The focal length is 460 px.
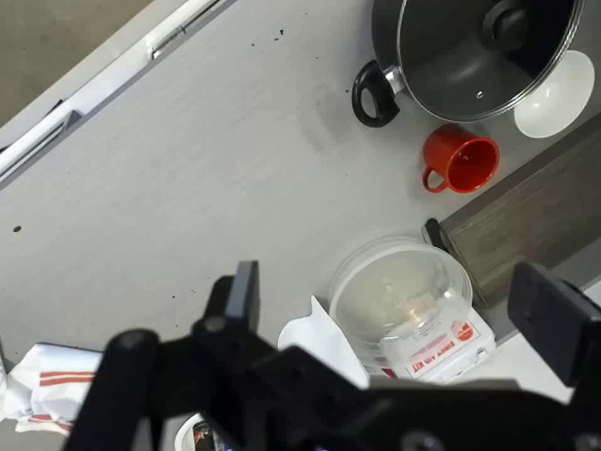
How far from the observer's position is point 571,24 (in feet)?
1.977

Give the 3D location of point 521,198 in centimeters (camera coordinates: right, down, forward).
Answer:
(40.1, -5.0, 83.9)

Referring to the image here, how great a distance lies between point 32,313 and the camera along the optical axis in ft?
2.339

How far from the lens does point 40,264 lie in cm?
67.3

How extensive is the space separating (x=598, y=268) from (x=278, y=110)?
0.717 metres

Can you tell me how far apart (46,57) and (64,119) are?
34.77 inches

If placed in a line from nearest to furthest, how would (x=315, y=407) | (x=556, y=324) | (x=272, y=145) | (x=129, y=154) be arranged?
(x=315, y=407) < (x=556, y=324) < (x=129, y=154) < (x=272, y=145)

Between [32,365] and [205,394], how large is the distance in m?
0.772

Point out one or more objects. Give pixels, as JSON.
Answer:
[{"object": "glass lid", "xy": [452, 69]}, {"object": "plate", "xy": [184, 434]}]

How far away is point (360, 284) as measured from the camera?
2.725 feet

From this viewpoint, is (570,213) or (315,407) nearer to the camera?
(315,407)

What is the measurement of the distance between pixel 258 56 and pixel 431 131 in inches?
12.10

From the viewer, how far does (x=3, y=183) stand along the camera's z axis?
61.2cm

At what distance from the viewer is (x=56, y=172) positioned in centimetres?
61.0

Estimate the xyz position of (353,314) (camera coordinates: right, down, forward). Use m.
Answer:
(0.099, 0.167, 0.861)

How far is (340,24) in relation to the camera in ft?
2.014

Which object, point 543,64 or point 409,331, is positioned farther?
point 409,331

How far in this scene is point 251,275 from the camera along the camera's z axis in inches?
5.66
